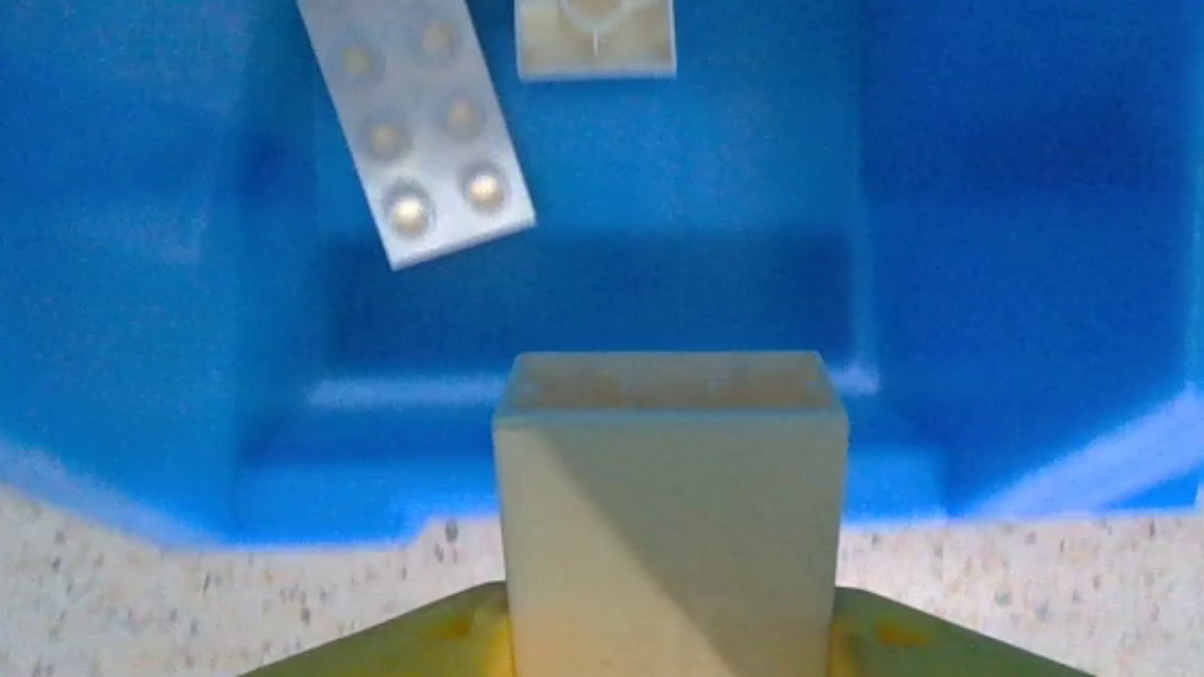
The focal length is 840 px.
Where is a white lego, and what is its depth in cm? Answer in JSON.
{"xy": [382, 3], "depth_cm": 16.5}
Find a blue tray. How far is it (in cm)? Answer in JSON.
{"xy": [995, 138], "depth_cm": 13.4}
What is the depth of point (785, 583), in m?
0.079
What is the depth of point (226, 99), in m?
0.156
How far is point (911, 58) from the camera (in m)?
0.166
